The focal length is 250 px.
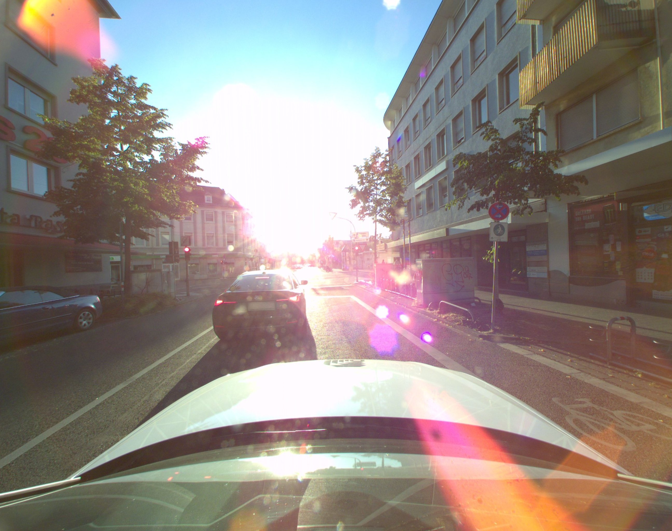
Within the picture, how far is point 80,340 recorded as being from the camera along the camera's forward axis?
20.0 ft

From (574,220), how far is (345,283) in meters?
15.7

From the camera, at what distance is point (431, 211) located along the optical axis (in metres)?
17.8

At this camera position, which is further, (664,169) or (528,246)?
(528,246)

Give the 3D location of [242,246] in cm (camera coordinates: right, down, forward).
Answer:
(-1611, -287, 4135)

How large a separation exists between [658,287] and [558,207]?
11.9ft

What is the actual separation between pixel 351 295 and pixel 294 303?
7.77m

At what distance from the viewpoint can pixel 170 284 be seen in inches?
500

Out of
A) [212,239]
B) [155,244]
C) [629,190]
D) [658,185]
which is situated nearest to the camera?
[658,185]

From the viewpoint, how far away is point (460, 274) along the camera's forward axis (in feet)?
29.7

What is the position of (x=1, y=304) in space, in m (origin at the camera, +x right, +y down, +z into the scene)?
(-7.06, 0.82, 5.24)

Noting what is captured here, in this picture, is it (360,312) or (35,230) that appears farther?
(35,230)

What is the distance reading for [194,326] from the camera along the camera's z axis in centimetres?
671

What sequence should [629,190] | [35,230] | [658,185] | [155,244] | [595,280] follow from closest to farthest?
[658,185]
[629,190]
[595,280]
[35,230]
[155,244]

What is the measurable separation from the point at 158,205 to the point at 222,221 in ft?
108

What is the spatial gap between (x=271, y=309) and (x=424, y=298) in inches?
234

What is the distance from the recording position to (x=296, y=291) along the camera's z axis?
5291 millimetres

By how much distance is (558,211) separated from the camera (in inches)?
353

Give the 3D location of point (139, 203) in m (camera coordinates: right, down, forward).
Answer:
(-7.87, -2.31, 9.81)

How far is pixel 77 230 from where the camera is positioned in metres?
9.48

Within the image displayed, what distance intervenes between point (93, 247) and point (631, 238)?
64.8ft

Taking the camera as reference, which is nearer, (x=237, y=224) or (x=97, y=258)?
(x=97, y=258)

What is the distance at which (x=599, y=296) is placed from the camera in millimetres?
7823
